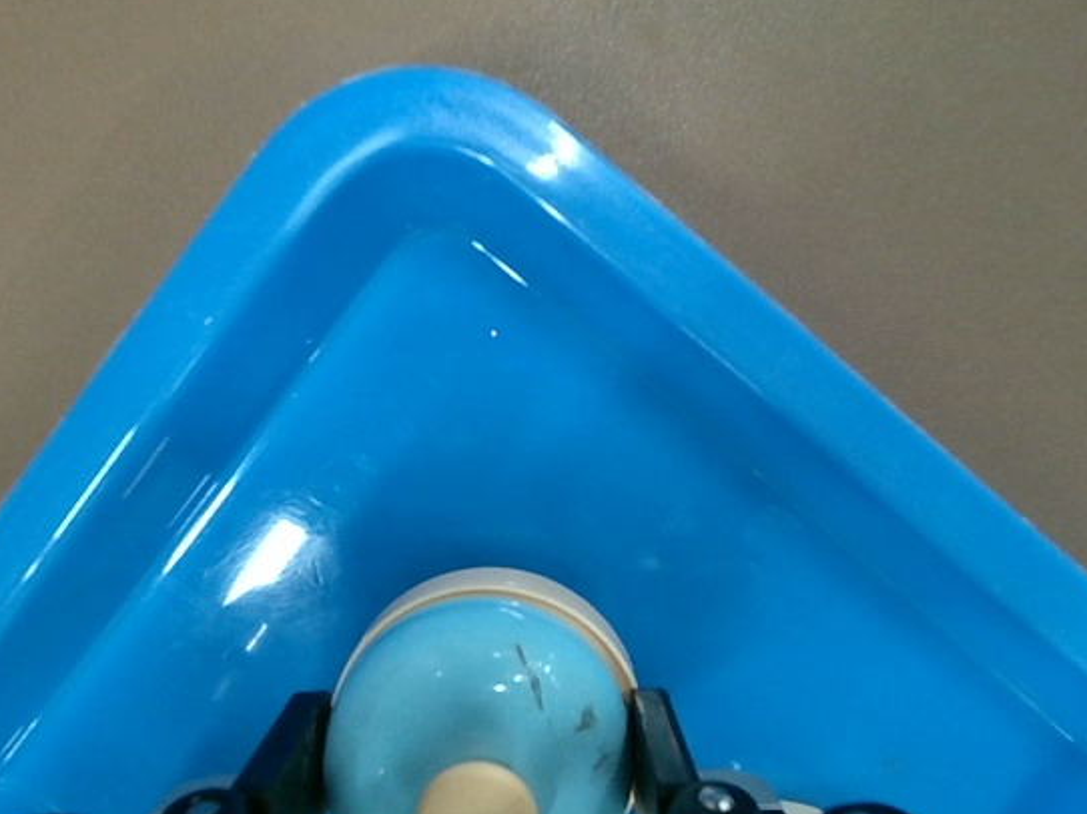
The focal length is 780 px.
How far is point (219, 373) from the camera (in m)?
0.14
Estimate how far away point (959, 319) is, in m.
0.17
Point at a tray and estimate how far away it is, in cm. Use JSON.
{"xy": [546, 418], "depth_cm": 17.1}
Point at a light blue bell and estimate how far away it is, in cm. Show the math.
Location: (476, 728)
Edges: (326, 757), (630, 731)
Apparent size = sqrt((630 - 326)^2 + (757 - 731)^2) = 305 px
Real size ≈ 5.3 cm
Depth = focal length * real size / apparent size = 780 * 5.3 / 305 = 13.6 cm
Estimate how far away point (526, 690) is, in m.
0.13
